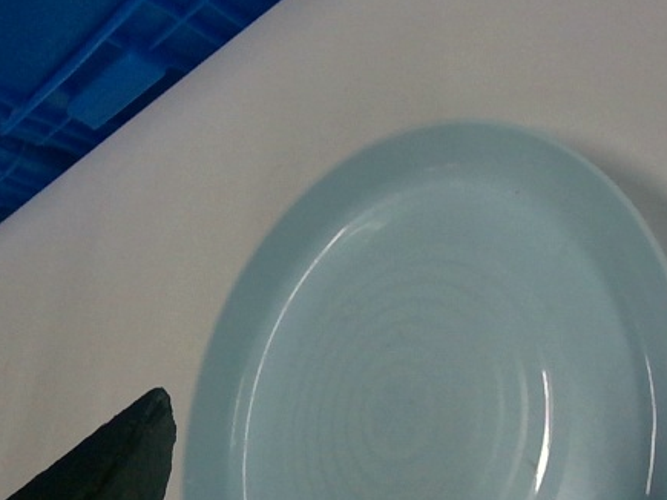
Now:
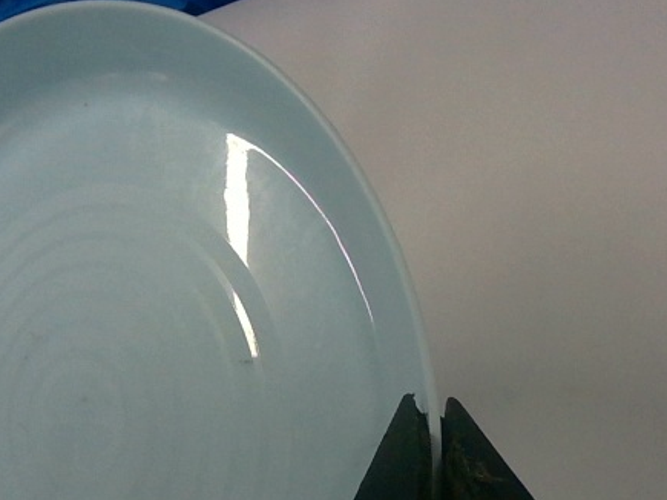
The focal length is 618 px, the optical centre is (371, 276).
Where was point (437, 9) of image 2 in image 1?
[388, 4]
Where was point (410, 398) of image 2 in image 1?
on the gripper
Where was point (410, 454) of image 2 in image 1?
on the gripper
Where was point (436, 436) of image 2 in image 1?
on the gripper
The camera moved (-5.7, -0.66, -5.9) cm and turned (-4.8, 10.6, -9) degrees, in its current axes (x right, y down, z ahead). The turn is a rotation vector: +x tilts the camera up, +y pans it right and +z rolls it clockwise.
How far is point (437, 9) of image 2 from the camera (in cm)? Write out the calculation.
Match in image 1: (388, 4)
Lens distortion: small
Corrected for the turn = (388, 4) rotated by (4.8, -10.6, 9) degrees = (321, -65)
Disparity in x = 321 - 437 = -116 px
Pixels from centre = 321 - 371 = -50 px
Depth = (focal length × move right - pixels from centre × move ahead) / disparity = (618 × (-5.7) - (-50) × (-5.9)) / (-116) = (-3522.6 - 295) / (-116) = -3817.6 / (-116) = 32.9 cm
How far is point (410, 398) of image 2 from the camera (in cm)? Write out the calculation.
Match in image 1: it moves with the camera, so can't triangulate
Depth by eye ≈ 9.3 cm
